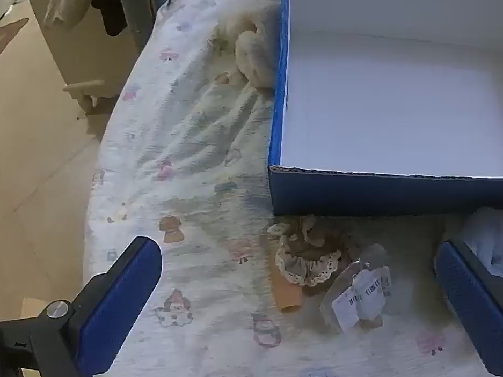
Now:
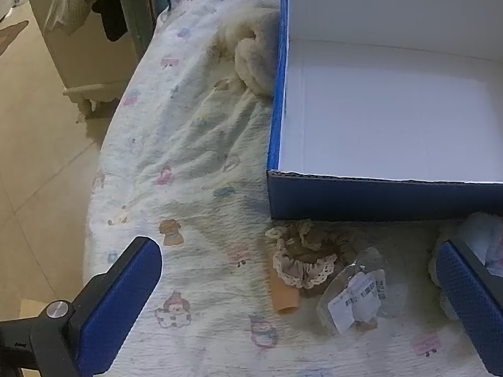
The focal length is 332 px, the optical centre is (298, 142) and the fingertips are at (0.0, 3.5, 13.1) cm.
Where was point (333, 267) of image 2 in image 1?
[337, 264]
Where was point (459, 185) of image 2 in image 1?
[466, 180]
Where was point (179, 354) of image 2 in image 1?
[179, 354]
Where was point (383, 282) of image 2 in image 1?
[388, 279]
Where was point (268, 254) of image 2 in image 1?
[271, 251]
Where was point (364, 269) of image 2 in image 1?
[368, 266]
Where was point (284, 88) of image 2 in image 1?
[286, 81]
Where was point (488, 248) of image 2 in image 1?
[494, 243]
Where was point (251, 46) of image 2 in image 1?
[252, 39]
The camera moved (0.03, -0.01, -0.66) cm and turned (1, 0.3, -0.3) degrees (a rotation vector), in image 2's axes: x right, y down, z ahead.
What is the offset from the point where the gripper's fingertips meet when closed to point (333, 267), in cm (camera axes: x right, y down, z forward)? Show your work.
In image 1: (337, 264)
Lens distortion: small
With the camera's turn undone = (337, 264) rotated by (-1, -0.3, 0.3) degrees = (335, 271)
Disparity in y = 271 - 267 = 4 px, too small to triangulate
Depth by eye ≈ 22.8 cm
Right of the camera ≈ 2.5 cm
Down from the camera ≈ 9.1 cm
From the fingertips = (right, down, depth) - fingertips = (2.5, 9.1, 22.8) - (0.0, 3.5, 13.1) = (2.5, 5.6, 9.7) cm
Between the fingers? no
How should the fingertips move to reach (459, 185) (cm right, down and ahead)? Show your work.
In image 1: (466, 180)
Lens distortion: too large to triangulate
Depth by eye ≈ 18.9 cm
Right of the camera ≈ 10.1 cm
Down from the camera ≈ 2.7 cm
From the fingertips = (right, down, depth) - fingertips = (10.1, 2.7, 18.9) - (0.0, 3.5, 13.1) = (10.1, -0.8, 5.8) cm
Between the fingers? no
